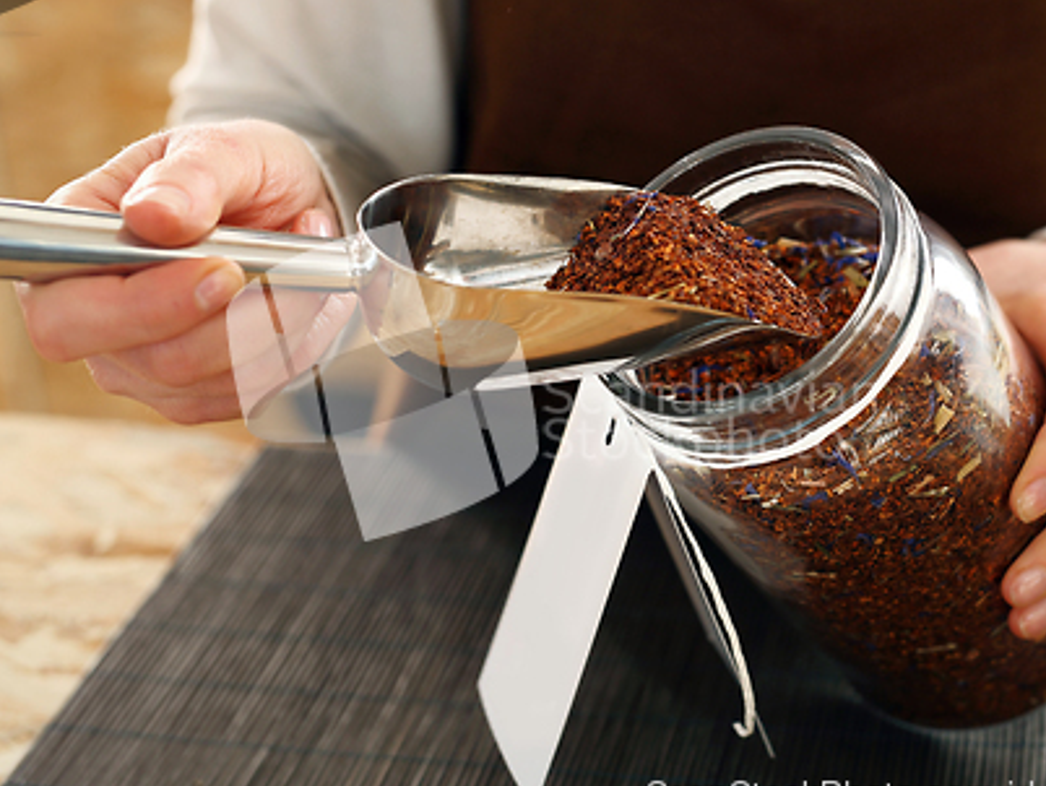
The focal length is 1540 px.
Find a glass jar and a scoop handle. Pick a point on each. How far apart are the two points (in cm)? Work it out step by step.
Glass jar: pixel (872, 446), depth: about 46.9 cm
Scoop handle: pixel (100, 243), depth: about 42.7 cm
Difference across the image: about 23.1 cm
Depth difference = 46.9 - 42.7 = 4.2 cm
Straight-line distance = sqrt(difference across the image^2 + depth difference^2) = sqrt(23.1^2 + 4.2^2) = 23.5 cm
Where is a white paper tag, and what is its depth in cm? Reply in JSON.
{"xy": [563, 586], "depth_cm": 52.1}
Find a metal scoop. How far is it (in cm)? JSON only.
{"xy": [391, 269], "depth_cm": 43.8}
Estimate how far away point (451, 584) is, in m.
0.65
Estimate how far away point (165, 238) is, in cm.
43.0
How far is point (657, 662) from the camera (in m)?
0.60
